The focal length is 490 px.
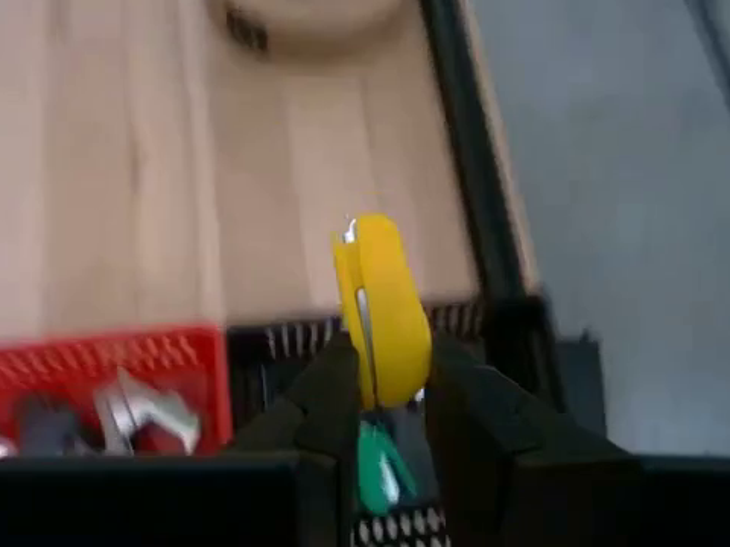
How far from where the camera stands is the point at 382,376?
0.093 m

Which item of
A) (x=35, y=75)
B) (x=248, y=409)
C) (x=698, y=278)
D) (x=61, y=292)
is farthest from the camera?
(x=698, y=278)

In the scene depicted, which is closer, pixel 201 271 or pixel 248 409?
pixel 248 409

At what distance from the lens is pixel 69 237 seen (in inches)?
10.44

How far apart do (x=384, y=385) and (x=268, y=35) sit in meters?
0.262

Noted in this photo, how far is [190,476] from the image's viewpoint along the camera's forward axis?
3.3cm

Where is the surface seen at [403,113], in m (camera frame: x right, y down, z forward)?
(0.025, -0.103, 0.318)

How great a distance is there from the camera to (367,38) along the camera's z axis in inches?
12.08

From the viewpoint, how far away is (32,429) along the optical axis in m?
0.208

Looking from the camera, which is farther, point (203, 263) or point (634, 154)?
point (634, 154)

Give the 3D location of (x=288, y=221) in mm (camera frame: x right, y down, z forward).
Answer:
(-45, -31, 287)

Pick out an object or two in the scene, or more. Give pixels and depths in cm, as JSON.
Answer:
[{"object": "yellow stapler", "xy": [379, 304], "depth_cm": 10.0}, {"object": "black basket", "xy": [485, 328], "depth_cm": 26.6}]

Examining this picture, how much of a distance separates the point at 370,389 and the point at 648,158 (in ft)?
5.183

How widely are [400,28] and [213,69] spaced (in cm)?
12.7

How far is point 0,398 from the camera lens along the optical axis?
9.11 inches

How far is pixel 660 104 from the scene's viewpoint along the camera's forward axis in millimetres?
1473

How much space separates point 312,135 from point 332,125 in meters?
0.015

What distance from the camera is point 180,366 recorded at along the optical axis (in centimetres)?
24.6
